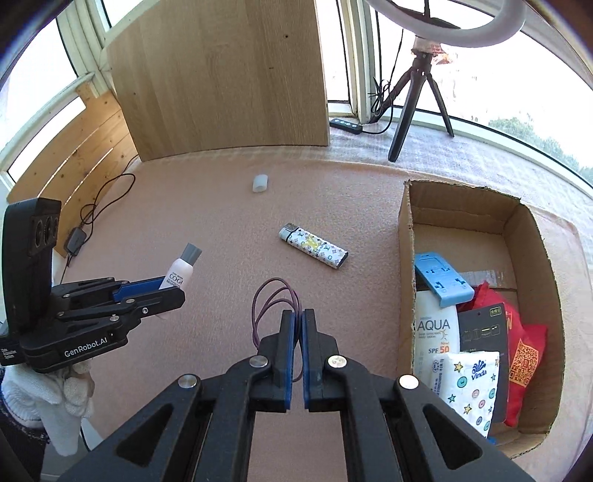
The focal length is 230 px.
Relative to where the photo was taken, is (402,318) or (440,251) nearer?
(402,318)

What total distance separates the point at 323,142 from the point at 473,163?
0.935 feet

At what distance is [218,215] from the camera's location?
0.321 metres

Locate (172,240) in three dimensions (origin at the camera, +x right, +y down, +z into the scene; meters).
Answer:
(-0.193, -0.026, 0.315)

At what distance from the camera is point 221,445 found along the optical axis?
4.1cm

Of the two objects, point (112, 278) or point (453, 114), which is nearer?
point (112, 278)

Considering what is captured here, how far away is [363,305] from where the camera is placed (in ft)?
0.709

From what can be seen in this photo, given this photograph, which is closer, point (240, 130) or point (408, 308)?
point (408, 308)

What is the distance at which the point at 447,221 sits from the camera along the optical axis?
0.231m

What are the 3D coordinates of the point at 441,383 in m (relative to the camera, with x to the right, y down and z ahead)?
(0.093, 0.081, 0.110)

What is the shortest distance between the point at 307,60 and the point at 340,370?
389mm

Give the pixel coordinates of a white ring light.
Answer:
(476, 37)

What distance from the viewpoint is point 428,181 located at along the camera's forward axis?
19.9 cm

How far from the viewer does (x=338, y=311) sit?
218 mm

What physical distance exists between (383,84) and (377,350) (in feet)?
1.374

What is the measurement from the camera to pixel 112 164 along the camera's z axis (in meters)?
0.493

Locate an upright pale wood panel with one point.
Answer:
(222, 74)

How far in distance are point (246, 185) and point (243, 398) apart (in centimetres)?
33.2

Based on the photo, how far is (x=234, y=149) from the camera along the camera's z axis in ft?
1.383
